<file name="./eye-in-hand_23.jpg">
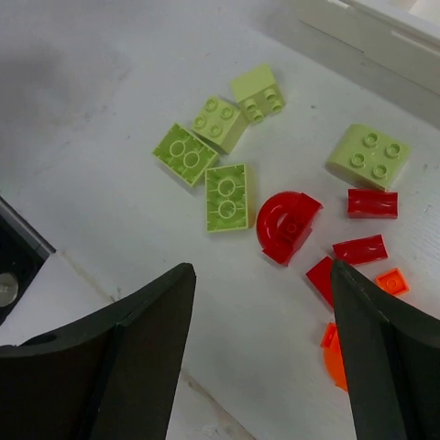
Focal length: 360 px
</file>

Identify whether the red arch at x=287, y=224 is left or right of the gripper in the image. right
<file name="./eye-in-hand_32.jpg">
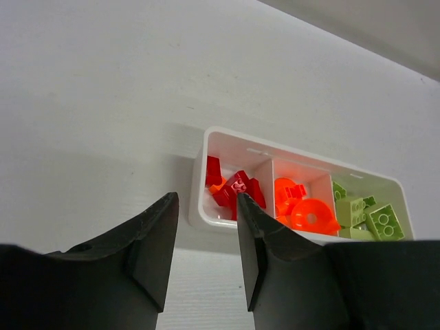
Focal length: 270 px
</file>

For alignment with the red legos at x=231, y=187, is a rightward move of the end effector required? yes
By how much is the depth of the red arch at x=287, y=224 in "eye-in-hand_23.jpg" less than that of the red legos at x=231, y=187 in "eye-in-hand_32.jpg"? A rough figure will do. 5 cm
